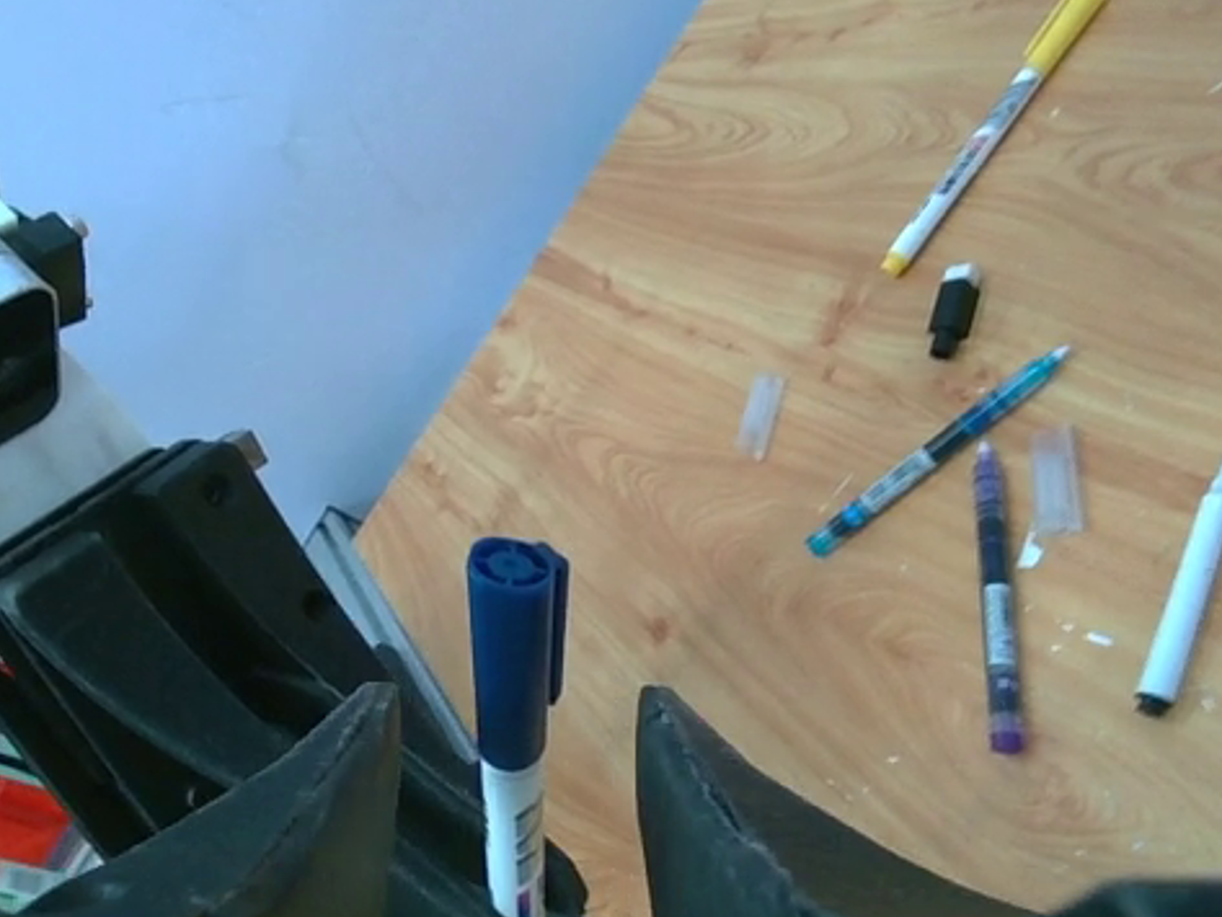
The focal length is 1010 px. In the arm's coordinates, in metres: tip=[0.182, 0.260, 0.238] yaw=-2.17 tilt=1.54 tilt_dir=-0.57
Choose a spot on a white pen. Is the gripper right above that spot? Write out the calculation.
White pen: at (1184, 610)
Going straight down, the gripper lands at: (506, 716)
Gap right in the picture ~ 0.061 m
Gap up in the picture ~ 0.096 m
Picture right, in the arm's axes = (cos(yaw), sin(yaw)) = (cos(-2.17), sin(-2.17)) = (-0.564, -0.826)
Picture up, in the arm's axes = (-sin(yaw), cos(yaw)) = (0.826, -0.564)
Move = gap right * picture right + gap up * picture up = 0.061 * (-0.564, -0.826) + 0.096 * (0.826, -0.564) = (0.045, -0.105) m
Goal = tip + move = (0.182, 0.260) + (0.045, -0.105) = (0.227, 0.155) m
Length of the move = sqrt(0.045**2 + (-0.105)**2) = 0.114 m
Lined up (within 0.02 m)? 0.114 >= 0.02, so no
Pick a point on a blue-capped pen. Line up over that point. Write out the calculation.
Blue-capped pen: at (517, 579)
Going straight down, the gripper lands at: (506, 716)
Gap right in the picture ~ 0.024 m
Gap up in the picture ~ 0.003 m
Picture right, in the arm's axes = (cos(yaw), sin(yaw)) = (cos(-2.17), sin(-2.17)) = (-0.564, -0.826)
Picture up, in the arm's axes = (-sin(yaw), cos(yaw)) = (0.826, -0.564)
Move = gap right * picture right + gap up * picture up = 0.024 * (-0.564, -0.826) + 0.003 * (0.826, -0.564) = (-0.011, -0.022) m
Goal = tip + move = (0.182, 0.260) + (-0.011, -0.022) = (0.171, 0.238) m
Length of the move = sqrt((-0.011)**2 + (-0.022)**2) = 0.025 m
Lined up to begin with (within 0.02 m)? 0.025 >= 0.02, so no
